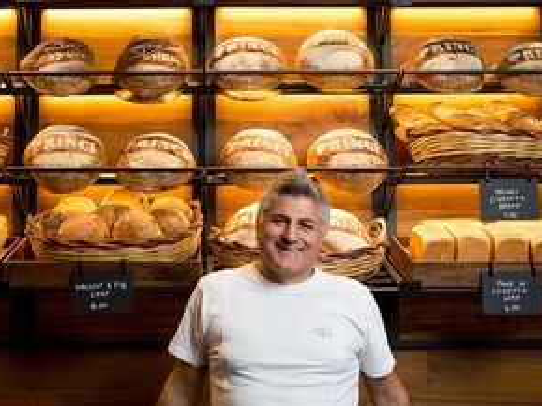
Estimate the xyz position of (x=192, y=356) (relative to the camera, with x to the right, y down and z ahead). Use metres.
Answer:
(-0.19, 0.38, 2.10)

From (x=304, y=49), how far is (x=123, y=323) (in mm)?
1159

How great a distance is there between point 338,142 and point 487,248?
0.56 metres

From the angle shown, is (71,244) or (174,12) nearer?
(71,244)

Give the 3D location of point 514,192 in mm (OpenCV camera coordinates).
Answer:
(723, -33, 2608)

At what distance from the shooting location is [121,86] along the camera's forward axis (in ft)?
8.97

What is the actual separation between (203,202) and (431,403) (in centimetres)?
108

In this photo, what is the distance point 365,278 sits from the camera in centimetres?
263

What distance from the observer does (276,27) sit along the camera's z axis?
3.13 meters

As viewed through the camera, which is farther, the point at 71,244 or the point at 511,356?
the point at 511,356

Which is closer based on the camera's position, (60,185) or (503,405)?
(60,185)

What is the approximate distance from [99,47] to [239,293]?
1409 mm

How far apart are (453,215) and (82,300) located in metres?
1.42

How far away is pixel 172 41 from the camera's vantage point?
2.79 meters

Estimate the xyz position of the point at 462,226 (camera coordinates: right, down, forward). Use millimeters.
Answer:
(601, 71, 2751)

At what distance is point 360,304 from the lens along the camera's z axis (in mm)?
2124

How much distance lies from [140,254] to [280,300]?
62 centimetres

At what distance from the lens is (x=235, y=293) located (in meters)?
2.06

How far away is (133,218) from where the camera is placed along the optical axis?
2.55 m

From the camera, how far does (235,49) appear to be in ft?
8.93

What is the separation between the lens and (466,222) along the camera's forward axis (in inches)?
111
